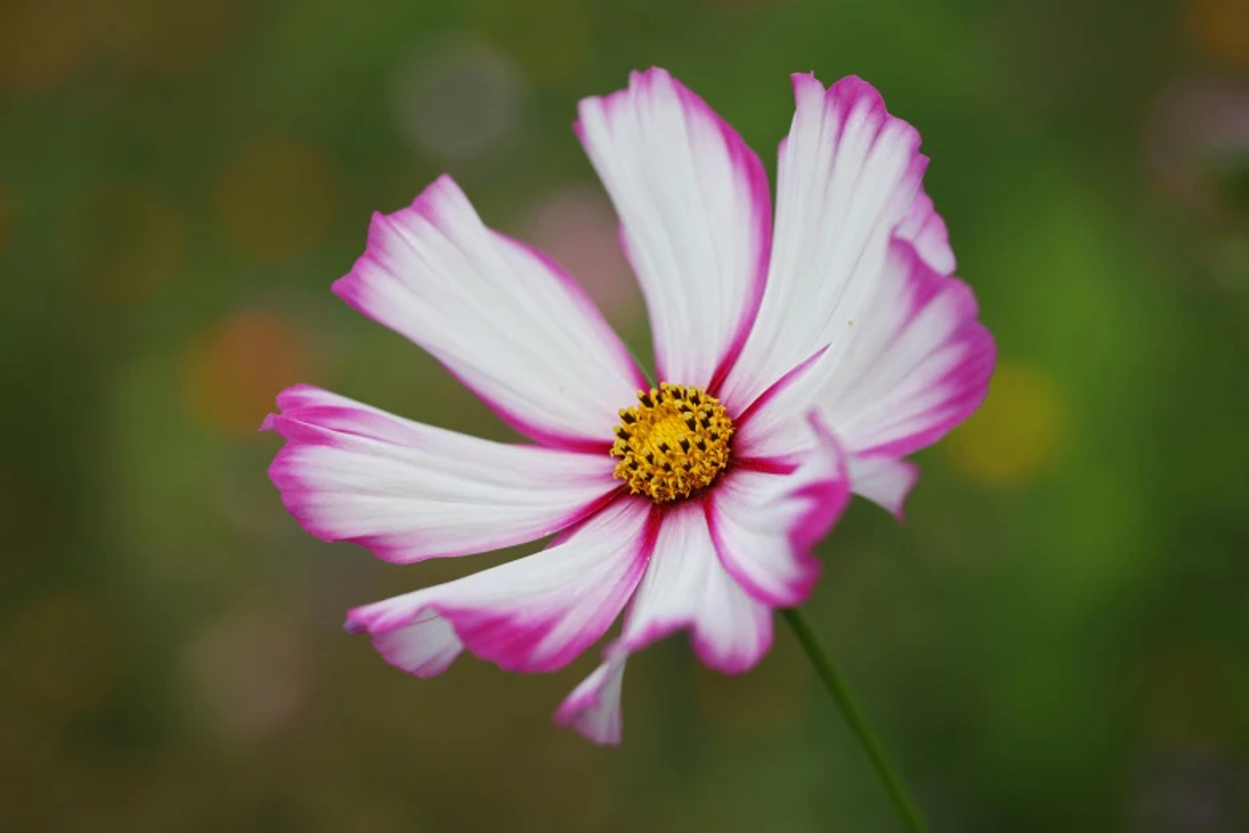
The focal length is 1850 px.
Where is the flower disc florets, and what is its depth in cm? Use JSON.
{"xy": [672, 442], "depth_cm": 18.4}
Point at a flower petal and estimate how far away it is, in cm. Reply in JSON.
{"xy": [421, 481], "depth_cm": 18.1}
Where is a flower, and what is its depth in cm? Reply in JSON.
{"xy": [621, 446], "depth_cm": 19.0}
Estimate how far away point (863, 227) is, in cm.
17.1
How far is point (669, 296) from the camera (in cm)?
19.6
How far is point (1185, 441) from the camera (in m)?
0.281
